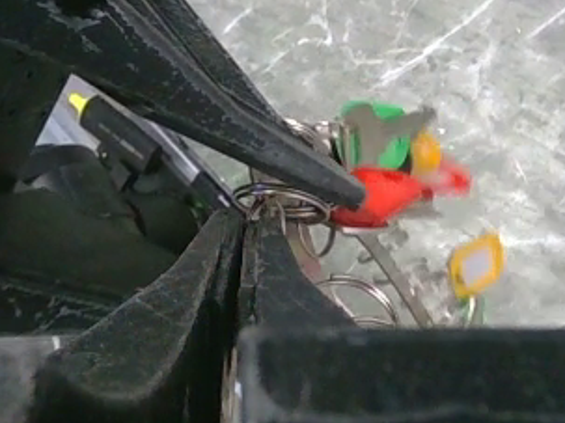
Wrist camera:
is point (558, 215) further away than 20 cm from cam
yes

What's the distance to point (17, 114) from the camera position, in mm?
170 mm

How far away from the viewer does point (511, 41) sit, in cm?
39.1 cm

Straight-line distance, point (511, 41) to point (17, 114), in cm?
29.7 cm

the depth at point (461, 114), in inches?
16.0 in

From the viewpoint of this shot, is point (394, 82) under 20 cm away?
no

